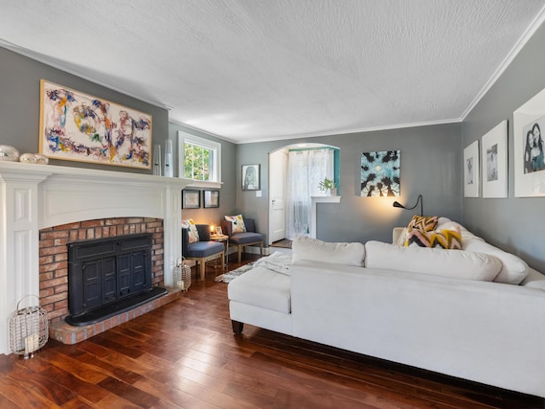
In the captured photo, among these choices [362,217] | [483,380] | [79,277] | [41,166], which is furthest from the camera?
[362,217]

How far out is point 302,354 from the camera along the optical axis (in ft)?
6.41

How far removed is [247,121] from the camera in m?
4.10

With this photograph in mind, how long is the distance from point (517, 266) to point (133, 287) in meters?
3.31

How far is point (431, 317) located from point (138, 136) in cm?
329

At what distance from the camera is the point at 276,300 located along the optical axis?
199 centimetres

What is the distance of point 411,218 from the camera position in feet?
13.9

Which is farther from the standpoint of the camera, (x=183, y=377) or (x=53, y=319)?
(x=53, y=319)

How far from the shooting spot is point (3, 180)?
195cm

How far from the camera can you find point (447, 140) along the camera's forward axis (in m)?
4.04

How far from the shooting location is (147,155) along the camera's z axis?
3196 mm

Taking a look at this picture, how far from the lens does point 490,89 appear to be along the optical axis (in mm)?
2664

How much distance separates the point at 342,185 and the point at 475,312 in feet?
11.6

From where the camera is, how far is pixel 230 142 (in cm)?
551

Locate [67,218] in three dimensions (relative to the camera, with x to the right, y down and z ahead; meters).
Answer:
(-1.80, 0.13, 2.35)

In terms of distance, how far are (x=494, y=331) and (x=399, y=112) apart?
3.11 m

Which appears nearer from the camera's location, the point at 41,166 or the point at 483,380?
the point at 483,380

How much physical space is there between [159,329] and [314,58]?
275cm

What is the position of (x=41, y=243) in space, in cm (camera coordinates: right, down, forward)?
(-191, 33, 222)

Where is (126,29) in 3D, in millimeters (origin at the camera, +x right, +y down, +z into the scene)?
(-1008, -1218, 1846)

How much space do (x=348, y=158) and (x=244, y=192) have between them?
2.26 meters

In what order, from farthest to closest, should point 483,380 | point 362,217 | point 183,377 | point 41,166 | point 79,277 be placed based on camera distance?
point 362,217 > point 79,277 > point 41,166 > point 183,377 > point 483,380

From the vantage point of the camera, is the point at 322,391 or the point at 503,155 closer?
the point at 322,391
